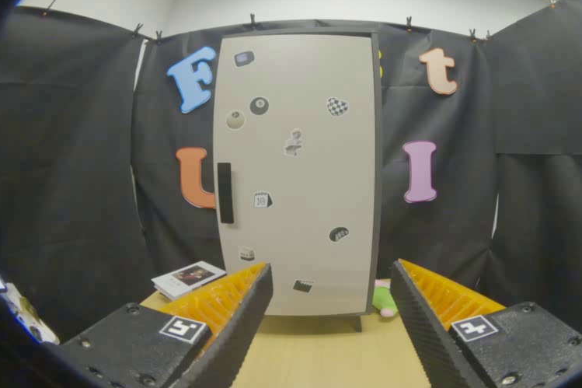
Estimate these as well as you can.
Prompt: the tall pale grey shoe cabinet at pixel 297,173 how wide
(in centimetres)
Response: Roughly 38.1 cm.

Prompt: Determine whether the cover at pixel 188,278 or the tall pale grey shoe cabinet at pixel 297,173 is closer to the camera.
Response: The tall pale grey shoe cabinet.

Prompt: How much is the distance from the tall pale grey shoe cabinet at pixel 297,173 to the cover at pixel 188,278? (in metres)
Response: Roughly 0.653 m.

